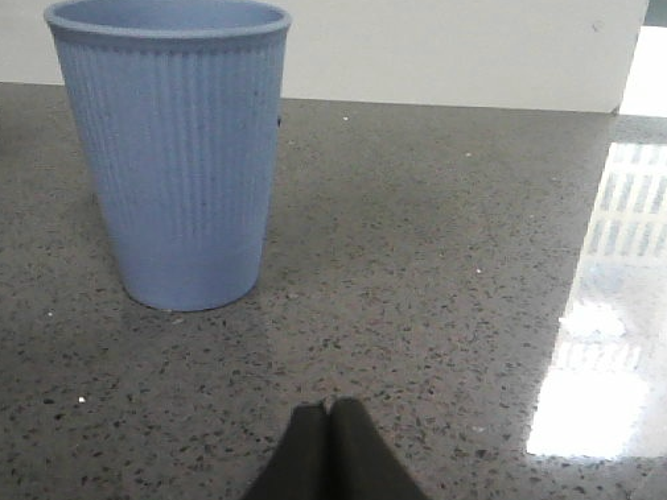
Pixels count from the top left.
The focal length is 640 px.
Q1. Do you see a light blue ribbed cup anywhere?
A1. Yes

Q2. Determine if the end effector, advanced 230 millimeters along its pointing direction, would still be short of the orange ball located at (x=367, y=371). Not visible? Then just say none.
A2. none

